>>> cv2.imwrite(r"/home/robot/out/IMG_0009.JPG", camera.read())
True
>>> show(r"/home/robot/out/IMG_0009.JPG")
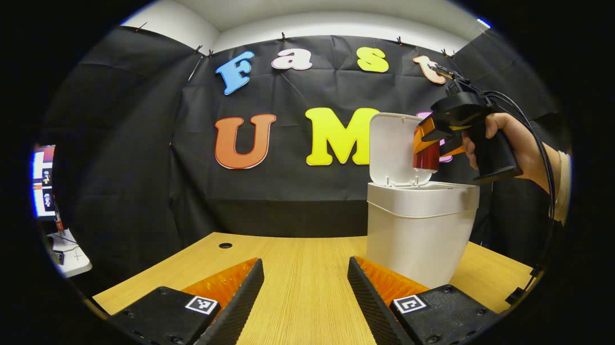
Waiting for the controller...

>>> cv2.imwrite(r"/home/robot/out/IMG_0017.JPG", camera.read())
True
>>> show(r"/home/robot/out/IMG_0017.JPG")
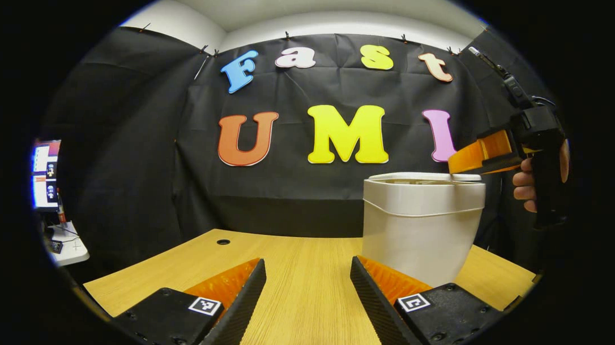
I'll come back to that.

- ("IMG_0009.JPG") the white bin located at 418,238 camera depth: 0.213 meters
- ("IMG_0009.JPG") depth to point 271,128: 0.796 meters
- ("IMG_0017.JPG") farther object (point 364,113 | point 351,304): Point 364,113
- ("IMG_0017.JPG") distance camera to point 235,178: 0.764 meters
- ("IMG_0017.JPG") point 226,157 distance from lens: 0.777 meters
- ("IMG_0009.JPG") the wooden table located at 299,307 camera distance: 0.260 meters
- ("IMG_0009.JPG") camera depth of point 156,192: 0.629 meters
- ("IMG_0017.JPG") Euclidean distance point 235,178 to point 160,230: 0.502 meters
